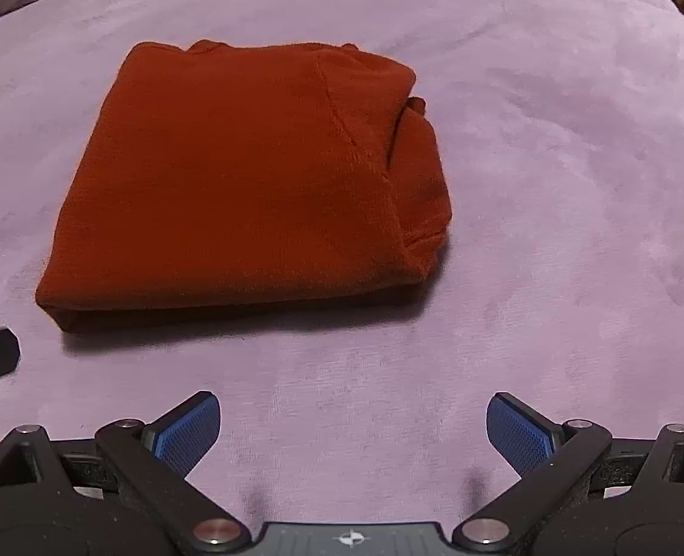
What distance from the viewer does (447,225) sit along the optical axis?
231 mm

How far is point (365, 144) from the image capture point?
23.1 cm

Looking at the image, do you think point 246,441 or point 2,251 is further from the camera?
point 2,251

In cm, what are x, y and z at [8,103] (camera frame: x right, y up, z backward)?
(-41.5, 22.1, -41.9)

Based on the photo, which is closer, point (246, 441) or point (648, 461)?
point (648, 461)

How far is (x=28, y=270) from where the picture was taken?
27.7cm

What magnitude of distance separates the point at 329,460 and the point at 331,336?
6.3 centimetres

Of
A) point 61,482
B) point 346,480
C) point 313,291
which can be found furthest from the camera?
point 313,291

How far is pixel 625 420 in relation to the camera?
0.177 m

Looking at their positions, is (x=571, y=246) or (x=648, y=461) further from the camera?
(x=571, y=246)

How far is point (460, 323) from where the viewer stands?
0.736 feet

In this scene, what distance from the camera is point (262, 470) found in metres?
0.195

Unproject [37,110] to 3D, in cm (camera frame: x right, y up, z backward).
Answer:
(-33.7, 18.7, -39.3)

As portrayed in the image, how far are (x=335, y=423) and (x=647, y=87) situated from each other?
1.259 ft

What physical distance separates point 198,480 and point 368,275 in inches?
5.08

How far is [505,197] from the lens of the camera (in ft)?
0.864

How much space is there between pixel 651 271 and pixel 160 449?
26.0 centimetres

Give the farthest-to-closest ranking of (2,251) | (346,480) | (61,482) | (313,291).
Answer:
(2,251)
(313,291)
(346,480)
(61,482)

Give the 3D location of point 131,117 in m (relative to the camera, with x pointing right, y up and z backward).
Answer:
(-0.140, 0.108, -0.266)

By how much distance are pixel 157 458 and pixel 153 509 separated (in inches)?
0.60

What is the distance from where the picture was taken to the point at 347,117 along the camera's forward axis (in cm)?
24.4

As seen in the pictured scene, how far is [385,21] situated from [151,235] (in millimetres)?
311

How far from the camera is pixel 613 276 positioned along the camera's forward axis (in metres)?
0.223
